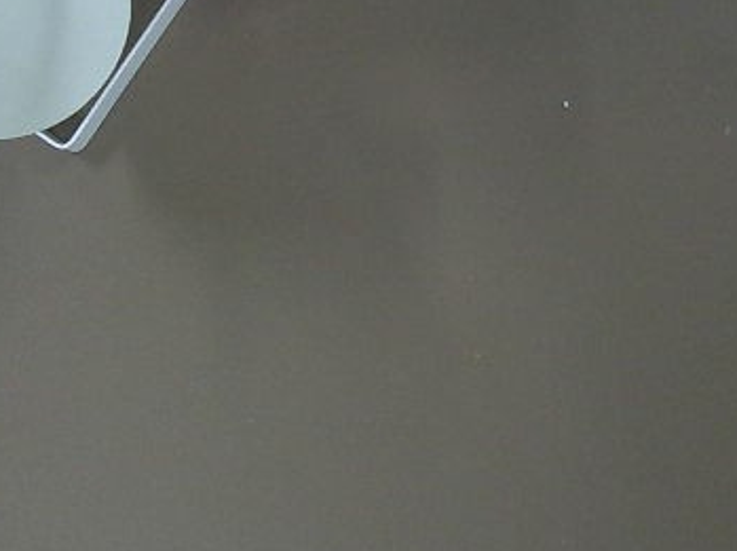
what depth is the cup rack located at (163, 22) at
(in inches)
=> About 14.4 inches.
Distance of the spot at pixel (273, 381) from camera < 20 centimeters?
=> No.
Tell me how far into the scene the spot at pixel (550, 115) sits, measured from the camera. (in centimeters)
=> About 36.4 centimeters.
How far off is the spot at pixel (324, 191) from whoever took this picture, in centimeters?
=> About 36.8 centimeters.
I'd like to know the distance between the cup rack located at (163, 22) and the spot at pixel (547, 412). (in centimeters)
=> About 20.5 centimeters.
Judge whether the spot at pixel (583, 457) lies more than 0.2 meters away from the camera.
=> Yes.
